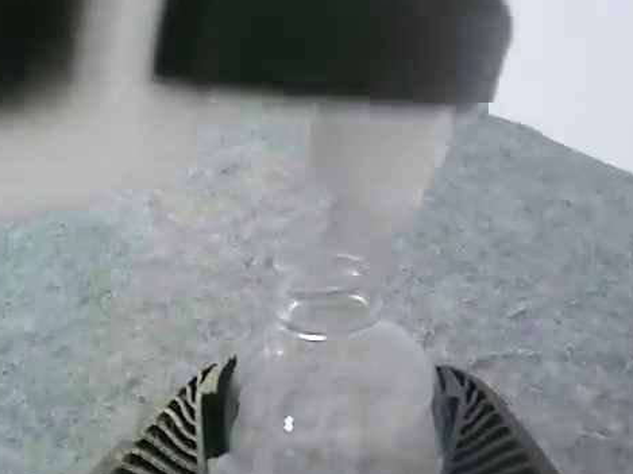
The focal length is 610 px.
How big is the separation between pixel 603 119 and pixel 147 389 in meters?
0.398

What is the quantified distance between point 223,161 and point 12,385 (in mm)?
197

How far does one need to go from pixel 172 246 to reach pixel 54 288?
0.065 m

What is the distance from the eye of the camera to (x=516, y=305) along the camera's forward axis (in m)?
0.336

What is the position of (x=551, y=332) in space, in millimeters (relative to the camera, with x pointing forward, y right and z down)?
(320, 127, 52)

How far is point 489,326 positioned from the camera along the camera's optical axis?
0.324m

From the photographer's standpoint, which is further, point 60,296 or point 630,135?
point 630,135

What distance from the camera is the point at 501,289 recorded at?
1.133 feet

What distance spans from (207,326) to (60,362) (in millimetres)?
68

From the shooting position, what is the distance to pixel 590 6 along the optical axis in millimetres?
452

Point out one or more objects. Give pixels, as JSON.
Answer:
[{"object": "clear bottle", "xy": [328, 471]}]

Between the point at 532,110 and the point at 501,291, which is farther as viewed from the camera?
the point at 532,110

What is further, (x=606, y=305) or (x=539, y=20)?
(x=539, y=20)

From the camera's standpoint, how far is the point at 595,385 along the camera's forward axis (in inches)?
11.55

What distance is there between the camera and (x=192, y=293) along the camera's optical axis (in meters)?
0.330

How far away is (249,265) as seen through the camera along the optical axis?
348mm

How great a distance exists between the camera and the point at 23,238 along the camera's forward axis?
36.5cm

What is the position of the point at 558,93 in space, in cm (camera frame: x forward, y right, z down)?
(49.3, 19.9, -11.8)
